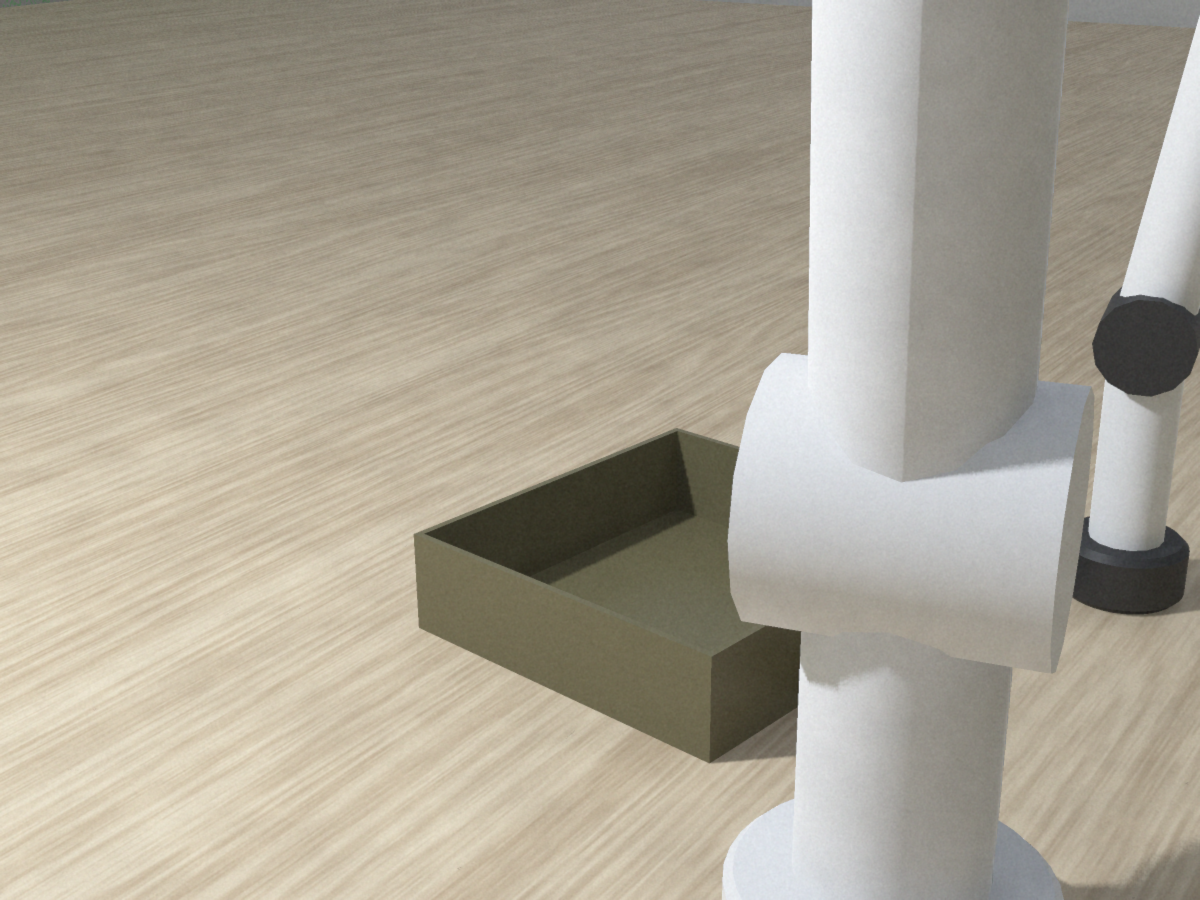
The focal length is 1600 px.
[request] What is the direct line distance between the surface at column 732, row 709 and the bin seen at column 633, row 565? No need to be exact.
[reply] Close to 21 centimetres.
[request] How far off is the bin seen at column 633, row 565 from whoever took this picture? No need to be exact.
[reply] I'd say 97 centimetres.
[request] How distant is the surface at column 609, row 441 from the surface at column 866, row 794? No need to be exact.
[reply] Around 62 centimetres, point to point.
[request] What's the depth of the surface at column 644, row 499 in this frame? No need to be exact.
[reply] Close to 102 centimetres.
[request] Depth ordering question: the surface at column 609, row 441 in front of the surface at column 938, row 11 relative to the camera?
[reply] No
